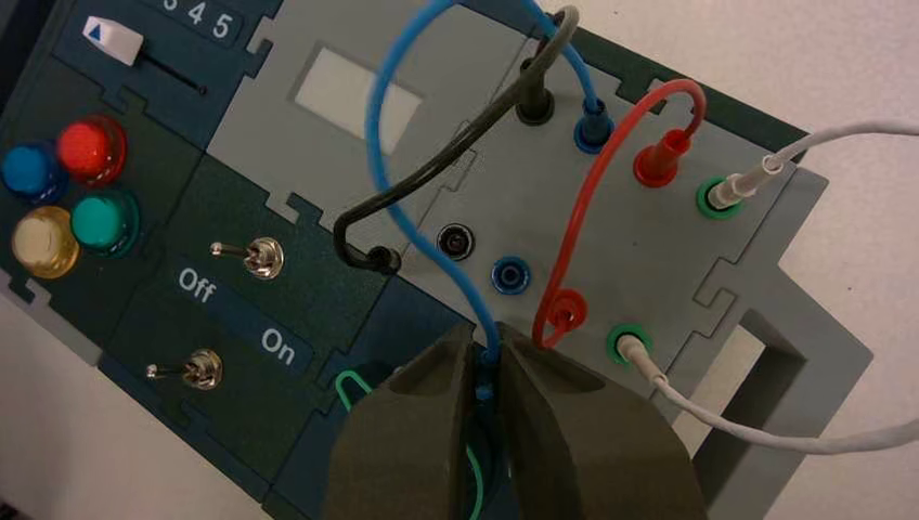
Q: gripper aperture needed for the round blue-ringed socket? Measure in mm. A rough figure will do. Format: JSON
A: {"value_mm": 14}
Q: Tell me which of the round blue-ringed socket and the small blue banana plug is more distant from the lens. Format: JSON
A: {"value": "round blue-ringed socket"}
